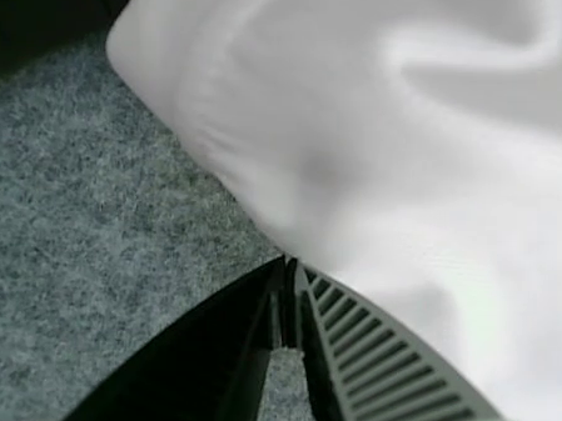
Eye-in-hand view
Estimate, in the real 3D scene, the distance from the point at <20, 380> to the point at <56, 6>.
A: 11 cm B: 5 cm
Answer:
A
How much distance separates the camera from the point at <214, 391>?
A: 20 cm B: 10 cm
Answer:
B
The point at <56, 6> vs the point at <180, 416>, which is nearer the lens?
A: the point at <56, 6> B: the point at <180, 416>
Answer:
B
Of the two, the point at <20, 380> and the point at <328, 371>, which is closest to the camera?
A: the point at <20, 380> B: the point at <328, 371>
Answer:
B
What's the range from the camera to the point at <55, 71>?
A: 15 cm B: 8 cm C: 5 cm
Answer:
A
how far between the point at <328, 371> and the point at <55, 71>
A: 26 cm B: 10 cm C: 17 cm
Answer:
B
